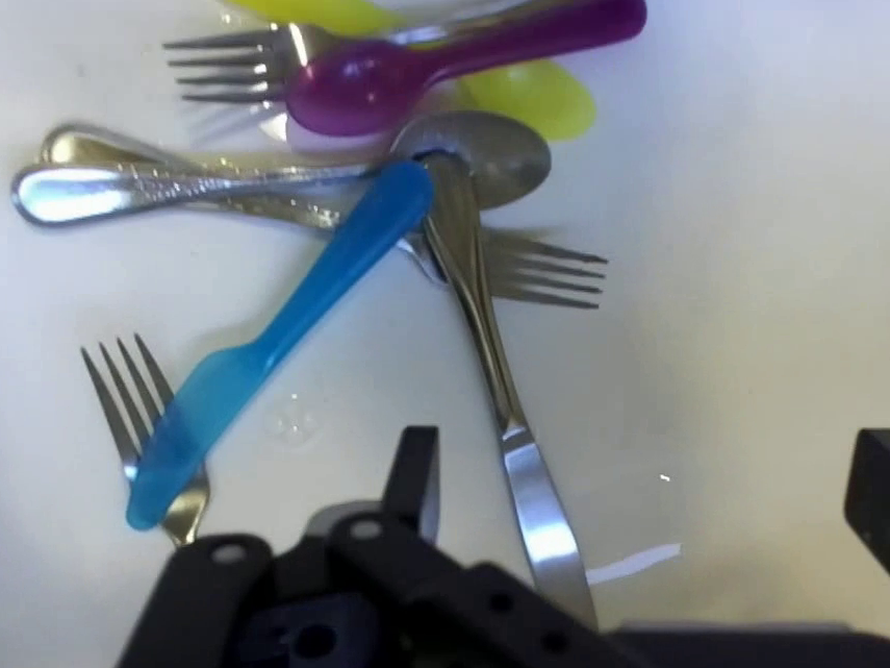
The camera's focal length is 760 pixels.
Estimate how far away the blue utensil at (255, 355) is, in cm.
28.4
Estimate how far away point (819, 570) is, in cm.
37.2
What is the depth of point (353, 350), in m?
0.31
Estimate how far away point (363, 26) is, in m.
0.30
